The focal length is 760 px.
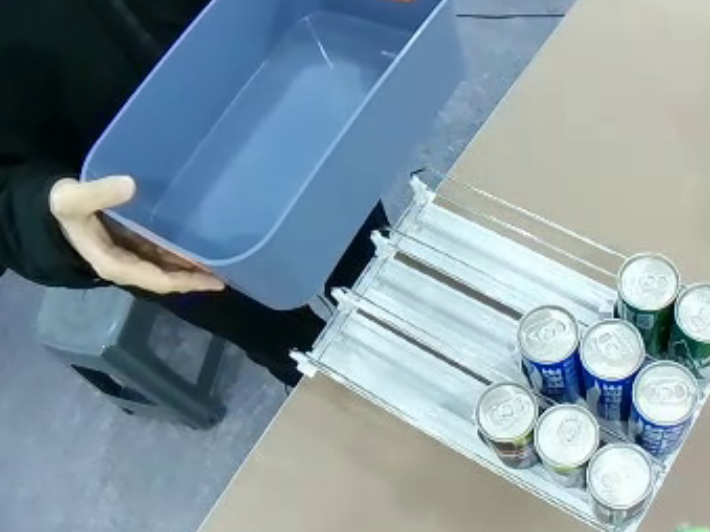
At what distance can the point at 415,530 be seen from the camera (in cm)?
68.5

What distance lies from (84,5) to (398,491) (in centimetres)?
53.5

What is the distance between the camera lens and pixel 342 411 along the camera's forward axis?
0.761 metres

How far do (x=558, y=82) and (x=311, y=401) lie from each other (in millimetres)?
463

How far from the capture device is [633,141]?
2.583 feet

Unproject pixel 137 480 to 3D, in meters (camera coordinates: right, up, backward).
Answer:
(-0.565, -0.532, -1.816)

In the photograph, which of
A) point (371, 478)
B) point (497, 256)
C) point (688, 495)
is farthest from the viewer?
point (497, 256)

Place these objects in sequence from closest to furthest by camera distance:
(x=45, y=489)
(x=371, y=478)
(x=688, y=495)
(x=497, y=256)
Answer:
1. (x=688, y=495)
2. (x=371, y=478)
3. (x=497, y=256)
4. (x=45, y=489)

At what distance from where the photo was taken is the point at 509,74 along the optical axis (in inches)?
80.63

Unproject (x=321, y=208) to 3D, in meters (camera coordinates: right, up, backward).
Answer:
(-0.023, 0.039, -0.515)

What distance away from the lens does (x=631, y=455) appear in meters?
0.535

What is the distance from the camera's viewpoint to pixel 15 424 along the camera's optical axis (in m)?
2.006

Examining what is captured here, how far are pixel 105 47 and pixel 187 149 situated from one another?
12.5cm

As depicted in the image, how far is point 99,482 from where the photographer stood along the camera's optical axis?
1.846m

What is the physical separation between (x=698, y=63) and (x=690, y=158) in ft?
0.453

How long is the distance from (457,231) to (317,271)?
29.4 centimetres

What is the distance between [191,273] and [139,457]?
4.677 feet

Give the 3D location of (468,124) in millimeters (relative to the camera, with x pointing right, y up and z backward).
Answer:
(302, 387, -2016)

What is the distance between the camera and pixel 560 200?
2.575 feet

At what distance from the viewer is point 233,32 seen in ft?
2.047

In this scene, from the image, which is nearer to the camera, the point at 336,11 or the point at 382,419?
the point at 336,11

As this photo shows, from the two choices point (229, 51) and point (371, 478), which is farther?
point (371, 478)

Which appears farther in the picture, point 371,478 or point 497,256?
point 497,256
